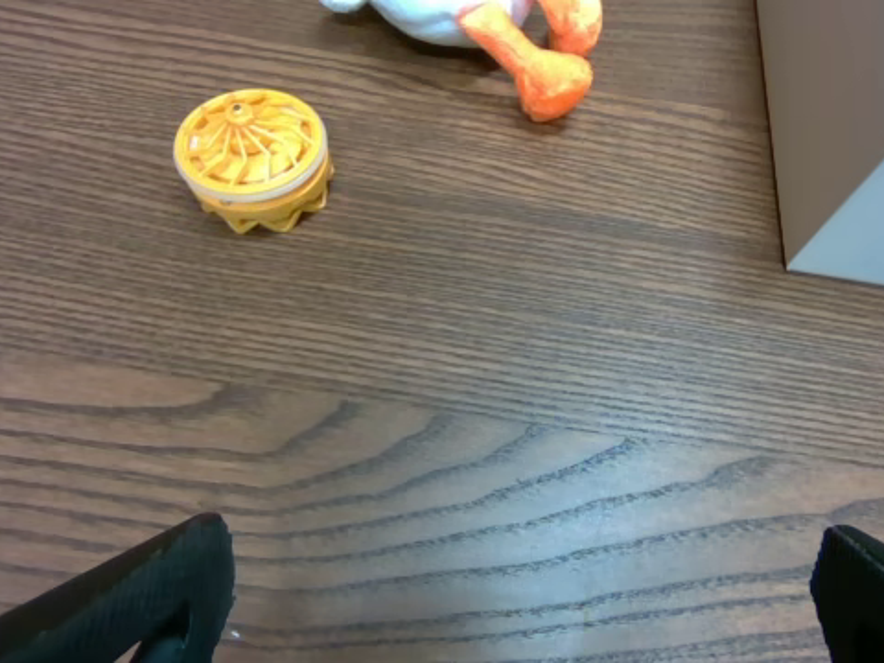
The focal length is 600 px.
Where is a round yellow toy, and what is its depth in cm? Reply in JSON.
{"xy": [253, 159], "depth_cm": 20.2}
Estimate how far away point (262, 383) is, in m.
0.194
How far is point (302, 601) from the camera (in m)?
0.168
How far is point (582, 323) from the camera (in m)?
0.218
